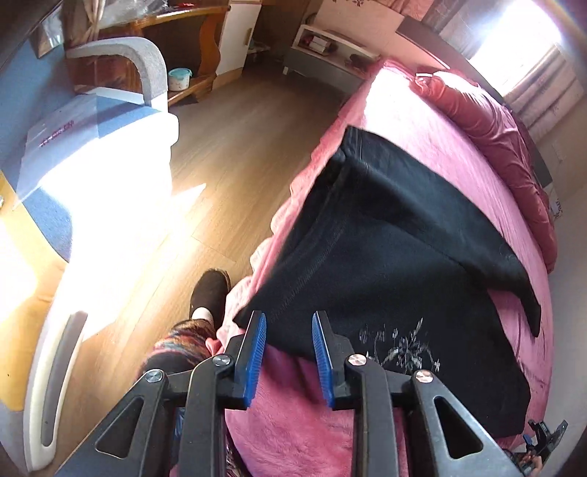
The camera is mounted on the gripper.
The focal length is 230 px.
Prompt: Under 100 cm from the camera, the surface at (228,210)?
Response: yes

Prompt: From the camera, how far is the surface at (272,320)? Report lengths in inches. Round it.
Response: 7 in.

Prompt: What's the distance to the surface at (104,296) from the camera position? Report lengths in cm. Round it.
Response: I'd say 50 cm.

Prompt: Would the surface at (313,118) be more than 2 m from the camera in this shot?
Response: no

